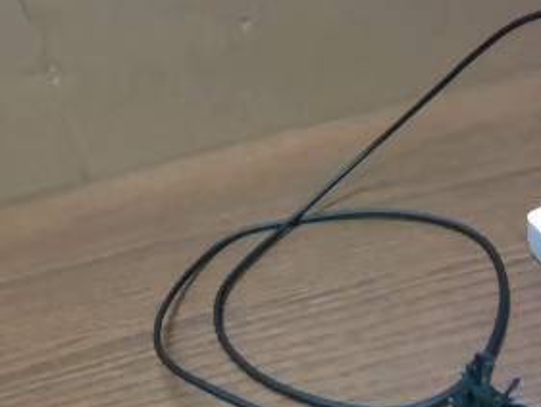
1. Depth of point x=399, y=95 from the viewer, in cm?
Its depth is about 63.1 cm.
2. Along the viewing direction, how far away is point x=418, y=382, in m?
Close to 0.334 m.
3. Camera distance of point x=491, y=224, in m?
Depth: 0.435 m.
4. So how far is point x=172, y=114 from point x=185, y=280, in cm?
Roughly 22.6 cm.
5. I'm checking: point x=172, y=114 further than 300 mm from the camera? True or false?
True.
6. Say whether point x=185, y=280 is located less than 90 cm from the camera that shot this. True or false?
True.
